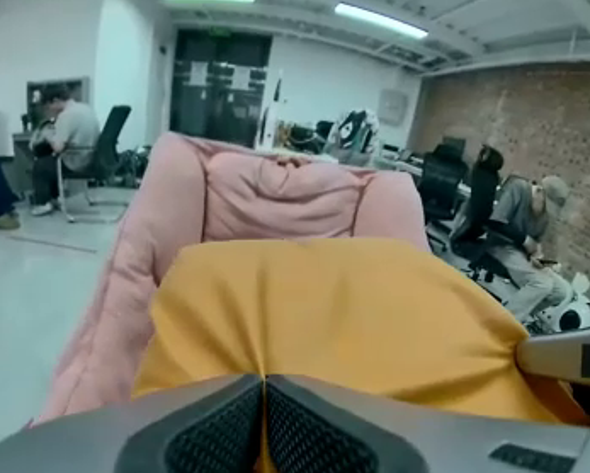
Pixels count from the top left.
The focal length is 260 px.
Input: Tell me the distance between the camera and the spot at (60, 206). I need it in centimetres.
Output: 184.1
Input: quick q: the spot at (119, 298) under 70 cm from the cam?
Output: yes
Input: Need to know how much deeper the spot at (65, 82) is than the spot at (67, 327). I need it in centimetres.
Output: 103.2
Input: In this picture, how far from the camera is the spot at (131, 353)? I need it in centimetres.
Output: 30.7
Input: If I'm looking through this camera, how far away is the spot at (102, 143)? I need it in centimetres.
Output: 156.1
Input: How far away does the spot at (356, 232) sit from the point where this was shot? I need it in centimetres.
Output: 60.0
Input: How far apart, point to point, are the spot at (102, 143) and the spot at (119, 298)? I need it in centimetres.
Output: 186.6
